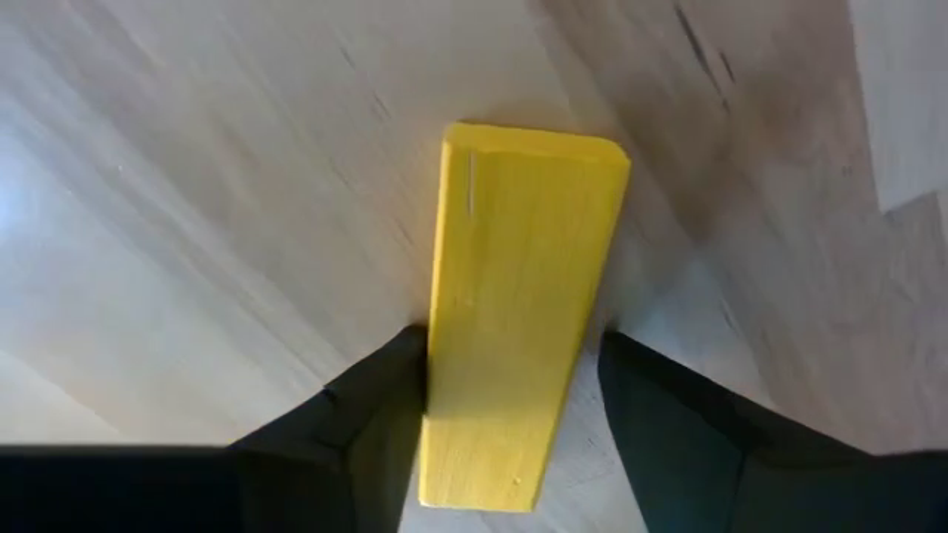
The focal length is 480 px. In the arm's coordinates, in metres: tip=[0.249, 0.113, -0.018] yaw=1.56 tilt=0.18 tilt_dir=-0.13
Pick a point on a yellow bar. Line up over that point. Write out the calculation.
Yellow bar: pixel (517, 317)
Spot straight below the gripper: (521, 354)
Error right in the image ≈ -0.002 m
Error up in the image ≈ 0.021 m
Image right, in the arm's axes = (cos(yaw), sin(yaw)) = (cos(1.56), sin(1.56)) = (0.011, 1.000)
Image up, in the arm's axes = (-sin(yaw), cos(yaw)) = (-1.000, 0.011)
Move = error right * image right + error up * image up = -0.002 * (0.011, 1.000) + 0.021 * (-1.000, 0.011) = (-0.021, -0.002) m
New position = tip + move = (0.249, 0.113) + (-0.021, -0.002) = (0.228, 0.111) m
Distance to move = sqrt((-0.021)^2 + (-0.002)^2) = 0.021 m
Lined up before the move (within 0.02 m)? 0.021 >= 0.02, so no
